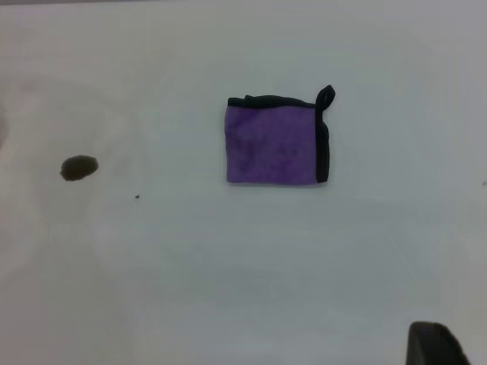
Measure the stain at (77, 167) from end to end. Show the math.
True size ≈ 4.2 cm
Edge pixels: (60, 172), (98, 162)
Size in the image = sqrt((98 - 60)^2 + (172 - 162)^2) = 39 px
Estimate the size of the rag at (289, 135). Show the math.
True size ≈ 11.8 cm
Edge pixels: (225, 135), (328, 135)
Size in the image = 328 - 225 = 103 px
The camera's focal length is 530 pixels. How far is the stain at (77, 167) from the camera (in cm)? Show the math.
Distance = focal length * true size / size in the image = 530 * 4.2 / 39 = 57.1 cm
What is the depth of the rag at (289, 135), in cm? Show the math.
Distance = focal length * true size / size in the image = 530 * 11.8 / 103 = 60.7 cm
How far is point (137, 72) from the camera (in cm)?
67.5
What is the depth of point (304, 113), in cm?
62.1
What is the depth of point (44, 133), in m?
0.633
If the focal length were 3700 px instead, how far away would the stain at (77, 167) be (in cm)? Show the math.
Distance = focal length * true size / size in the image = 3700 * 4.2 / 39 = 398.5 cm
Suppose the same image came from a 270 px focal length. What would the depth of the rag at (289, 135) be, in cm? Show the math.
Distance = focal length * true size / size in the image = 270 * 11.8 / 103 = 30.9 cm
